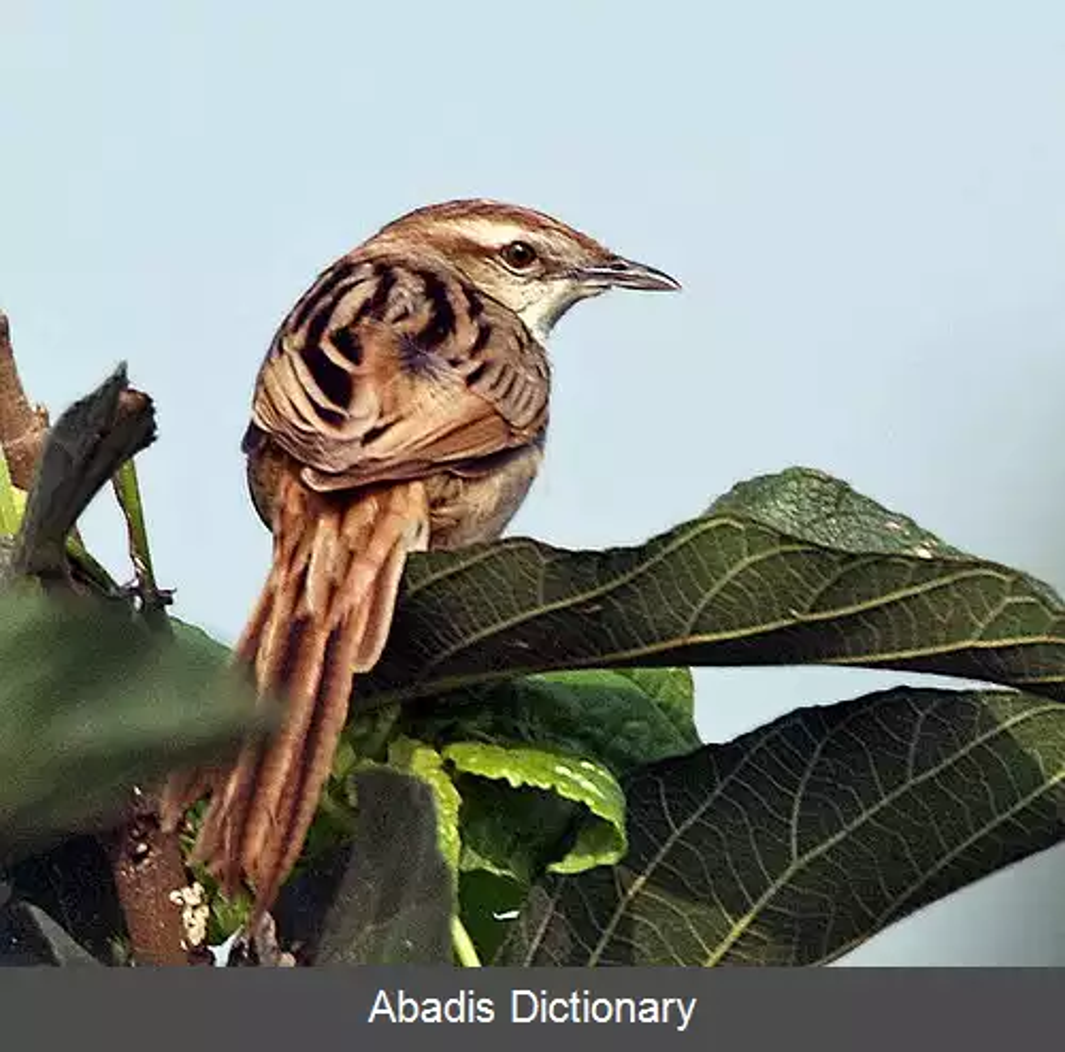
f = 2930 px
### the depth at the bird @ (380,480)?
62.6cm

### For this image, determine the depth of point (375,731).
44.8cm

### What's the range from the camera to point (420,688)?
43.5cm

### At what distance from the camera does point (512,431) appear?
71.0cm

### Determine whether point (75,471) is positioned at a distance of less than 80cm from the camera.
yes

